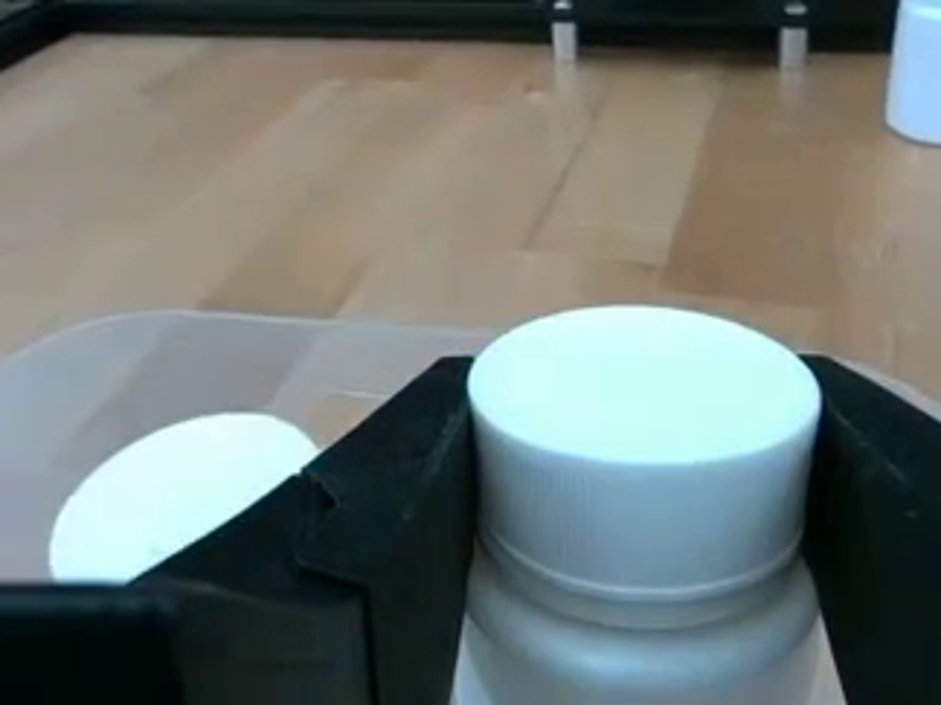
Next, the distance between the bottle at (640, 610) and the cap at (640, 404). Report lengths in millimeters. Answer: 19 millimeters
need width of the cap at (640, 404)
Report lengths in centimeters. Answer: 3.1 centimeters
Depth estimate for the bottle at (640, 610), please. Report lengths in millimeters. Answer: 87 millimeters
